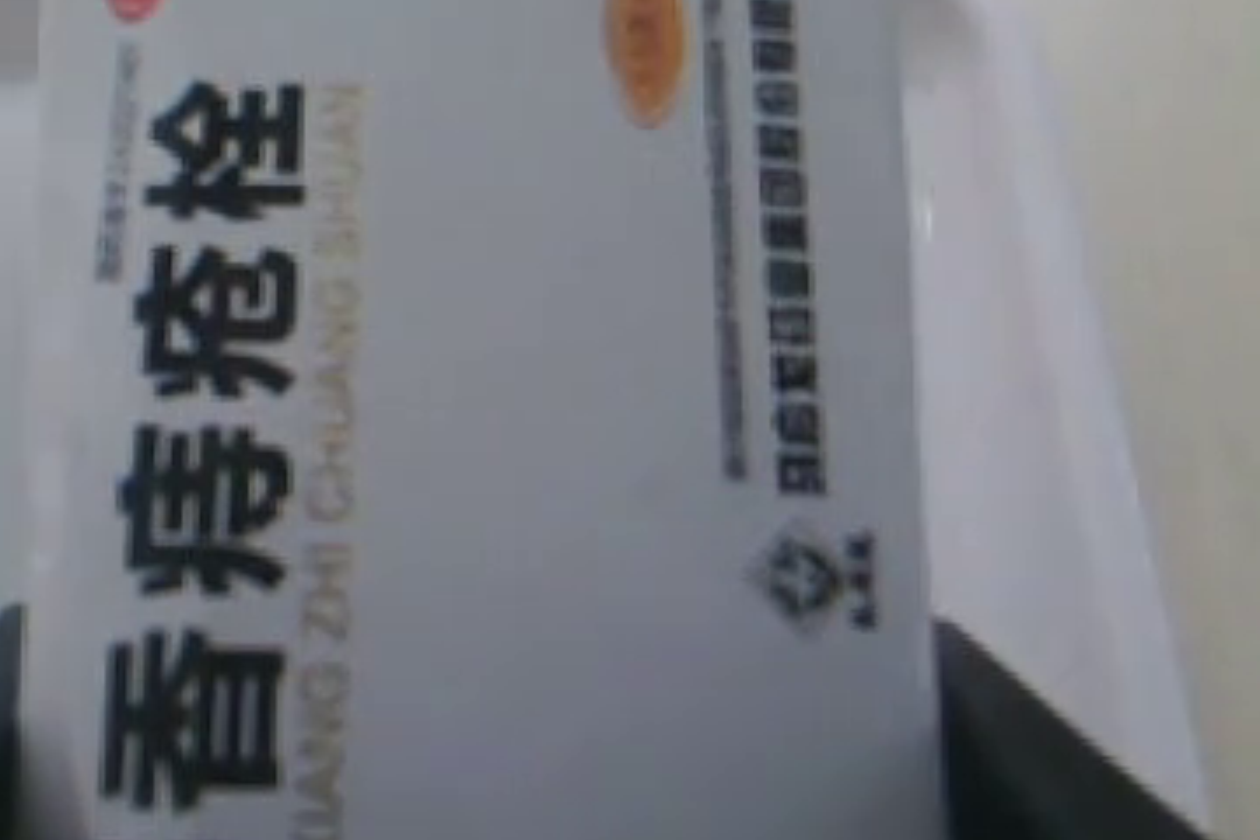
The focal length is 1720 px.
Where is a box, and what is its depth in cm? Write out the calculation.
Location: (481, 827)
Edges: (38, 505), (920, 517)
Size in the image = √((920 - 38)² + (517 - 505)²) = 882 px
Actual size ≈ 4.9 cm
Distance from the camera = focal length × actual size / size in the image = 1720 × 4.9 / 882 = 9.6 cm
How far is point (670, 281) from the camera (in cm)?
10.0
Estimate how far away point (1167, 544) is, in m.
0.201
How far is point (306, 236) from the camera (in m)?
0.100
